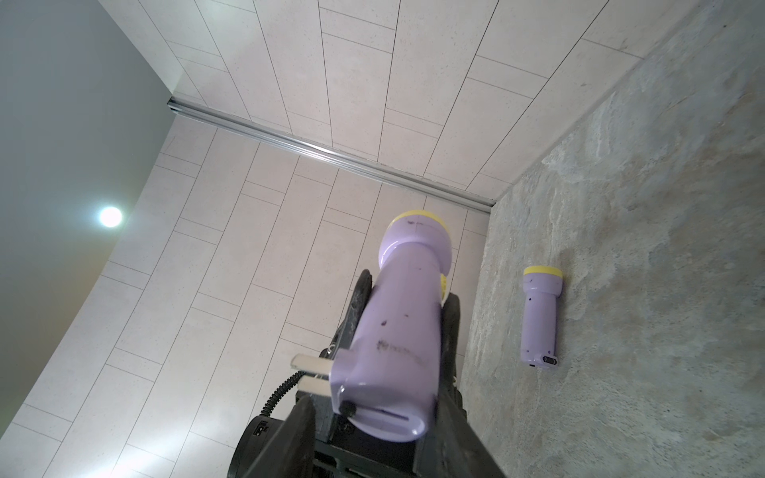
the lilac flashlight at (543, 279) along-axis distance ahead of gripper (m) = 0.247
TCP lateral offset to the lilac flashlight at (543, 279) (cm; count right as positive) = 23.0
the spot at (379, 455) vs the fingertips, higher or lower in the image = lower
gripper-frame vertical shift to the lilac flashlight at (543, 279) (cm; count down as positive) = 10.2
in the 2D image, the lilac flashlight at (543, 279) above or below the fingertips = above
